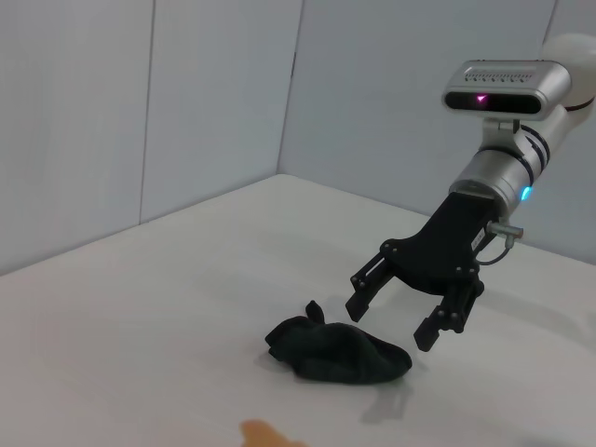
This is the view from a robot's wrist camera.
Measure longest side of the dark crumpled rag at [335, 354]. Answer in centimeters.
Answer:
11.0 centimeters
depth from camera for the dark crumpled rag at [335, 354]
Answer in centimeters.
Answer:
49.9 centimeters
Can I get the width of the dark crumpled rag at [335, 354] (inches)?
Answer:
2.2 inches
